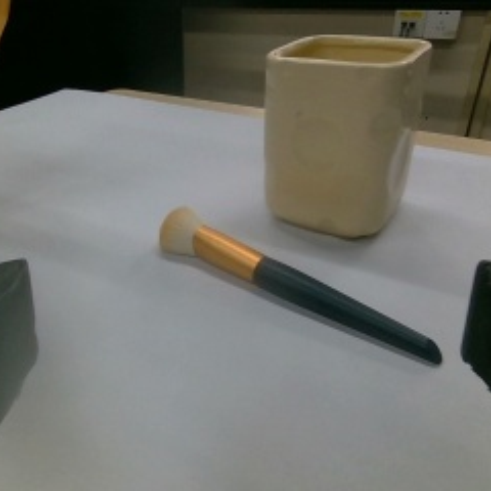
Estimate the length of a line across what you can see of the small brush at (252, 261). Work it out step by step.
Physical span ≈ 14.9 cm
Opposite edges: (162, 223), (407, 327)
Span in pixels = √((407 - 162)² + (327 - 223)²) = 266 px
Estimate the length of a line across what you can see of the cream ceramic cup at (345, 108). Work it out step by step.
Physical span ≈ 13.2 cm
Opposite edges: (339, 234), (349, 38)
Span in pixels = √((349 - 339)² + (234 - 38)²) = 196 px
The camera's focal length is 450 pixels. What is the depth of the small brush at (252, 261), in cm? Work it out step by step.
Distance = focal length × physical span / span in pixels = 450 × 14.9 / 266 = 25.2 cm
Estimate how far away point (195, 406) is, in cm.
18.9
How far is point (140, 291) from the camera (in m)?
0.255
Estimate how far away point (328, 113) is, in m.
0.244
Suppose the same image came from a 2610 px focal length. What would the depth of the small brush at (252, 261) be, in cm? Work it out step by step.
Distance = focal length × physical span / span in pixels = 2610 × 14.9 / 266 = 146.2 cm
